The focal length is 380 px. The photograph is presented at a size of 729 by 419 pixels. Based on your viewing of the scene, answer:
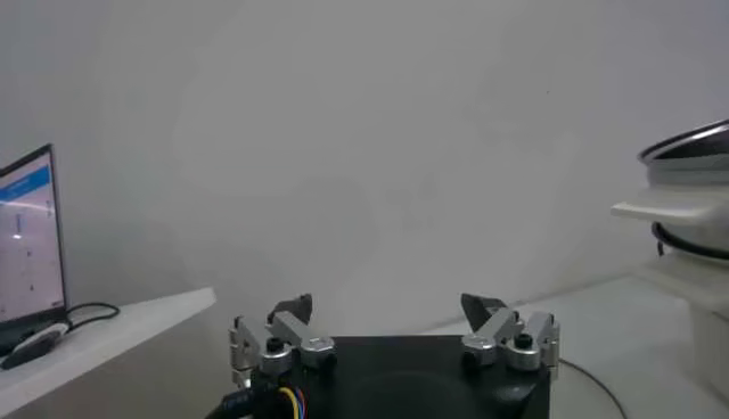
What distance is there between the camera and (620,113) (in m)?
0.585

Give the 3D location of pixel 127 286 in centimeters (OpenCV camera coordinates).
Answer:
(-46.7, 14.2, 71.8)

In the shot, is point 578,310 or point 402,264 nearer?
point 578,310

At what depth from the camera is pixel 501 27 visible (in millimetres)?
591

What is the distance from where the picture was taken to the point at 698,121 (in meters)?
0.580

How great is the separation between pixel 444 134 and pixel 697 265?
395 millimetres

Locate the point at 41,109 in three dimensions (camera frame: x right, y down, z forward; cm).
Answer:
(-62.5, -19.7, 70.9)

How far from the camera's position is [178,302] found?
437 millimetres

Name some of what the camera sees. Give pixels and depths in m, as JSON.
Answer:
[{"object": "laptop screen", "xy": [25, 245], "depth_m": 0.545}]

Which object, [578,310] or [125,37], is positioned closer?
[578,310]

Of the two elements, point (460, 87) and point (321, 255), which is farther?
point (321, 255)

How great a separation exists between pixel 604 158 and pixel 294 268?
1.801 ft

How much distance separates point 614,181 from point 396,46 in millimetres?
414

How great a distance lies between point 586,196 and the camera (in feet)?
1.978

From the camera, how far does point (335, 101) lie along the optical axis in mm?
634

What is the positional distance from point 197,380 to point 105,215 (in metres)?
0.364

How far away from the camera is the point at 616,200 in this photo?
59.9cm

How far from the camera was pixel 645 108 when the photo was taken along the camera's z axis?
0.580 meters
